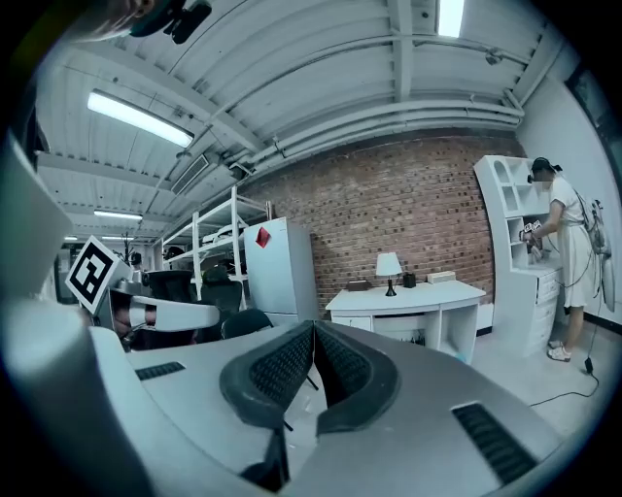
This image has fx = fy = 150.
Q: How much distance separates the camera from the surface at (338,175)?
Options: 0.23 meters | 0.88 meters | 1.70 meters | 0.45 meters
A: 1.70 meters
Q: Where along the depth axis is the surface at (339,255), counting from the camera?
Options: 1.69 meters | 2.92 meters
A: 1.69 meters
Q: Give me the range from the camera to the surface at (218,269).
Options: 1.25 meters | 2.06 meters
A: 1.25 meters
